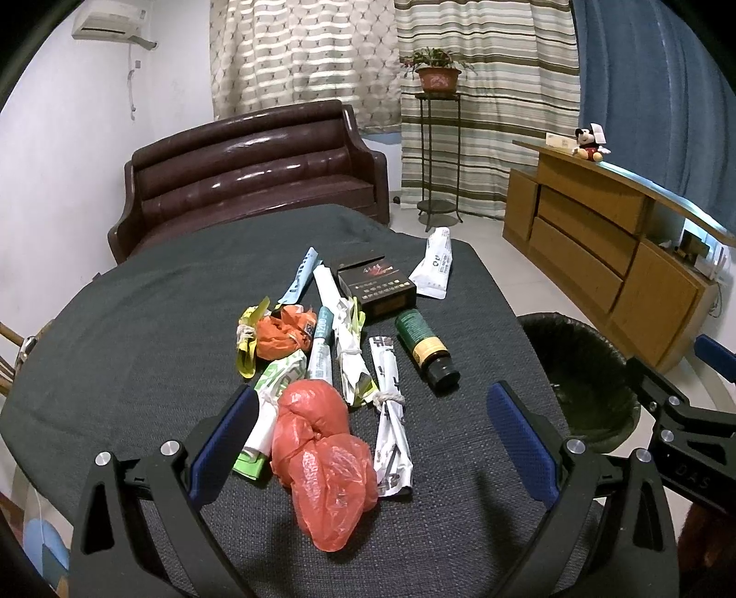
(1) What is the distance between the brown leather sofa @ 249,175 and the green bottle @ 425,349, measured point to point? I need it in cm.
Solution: roughly 200.3 cm
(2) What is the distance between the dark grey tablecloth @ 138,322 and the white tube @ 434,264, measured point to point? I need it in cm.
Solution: roughly 35.6 cm
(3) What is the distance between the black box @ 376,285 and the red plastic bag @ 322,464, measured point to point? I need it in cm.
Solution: roughly 16.8 cm
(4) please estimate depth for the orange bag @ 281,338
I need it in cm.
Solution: roughly 19.0 cm
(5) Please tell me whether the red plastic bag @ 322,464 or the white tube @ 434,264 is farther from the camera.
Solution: the white tube
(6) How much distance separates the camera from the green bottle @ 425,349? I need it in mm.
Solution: roughly 183 mm
